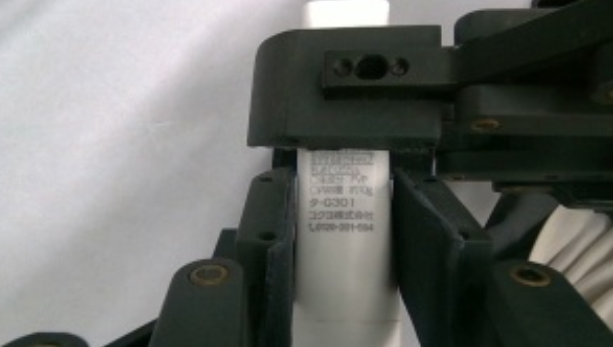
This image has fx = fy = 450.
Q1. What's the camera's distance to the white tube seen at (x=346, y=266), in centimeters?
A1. Roughly 9 centimeters.

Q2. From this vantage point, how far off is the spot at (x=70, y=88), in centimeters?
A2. Around 13 centimeters.

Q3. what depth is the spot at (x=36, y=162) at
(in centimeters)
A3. 12 centimeters or so.

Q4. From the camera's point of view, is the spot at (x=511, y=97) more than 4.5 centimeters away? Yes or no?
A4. yes

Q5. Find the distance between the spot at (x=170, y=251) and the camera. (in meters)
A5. It's roughly 0.13 meters from the lens.

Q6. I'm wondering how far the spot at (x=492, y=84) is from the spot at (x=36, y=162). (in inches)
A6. I'd say 4 inches.

